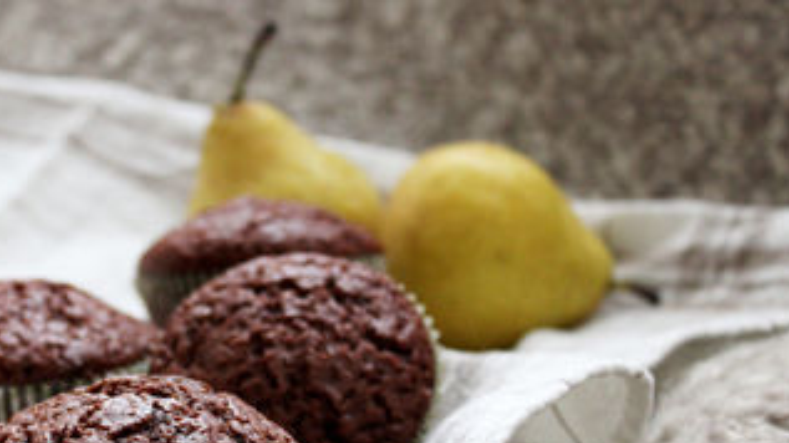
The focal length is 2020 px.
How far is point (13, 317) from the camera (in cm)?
51.5
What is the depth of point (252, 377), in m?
0.476
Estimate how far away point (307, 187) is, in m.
0.622
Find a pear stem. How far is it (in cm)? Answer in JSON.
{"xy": [252, 60], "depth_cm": 64.9}
